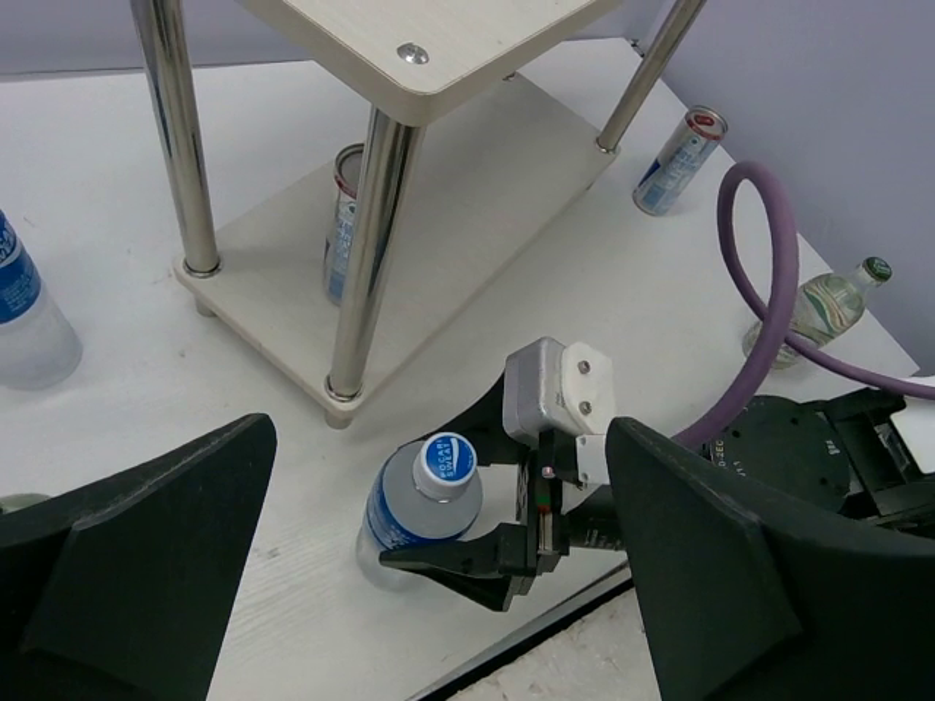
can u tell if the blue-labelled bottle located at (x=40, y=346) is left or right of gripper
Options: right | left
left

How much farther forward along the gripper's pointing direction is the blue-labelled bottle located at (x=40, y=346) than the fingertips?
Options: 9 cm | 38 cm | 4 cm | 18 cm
18 cm

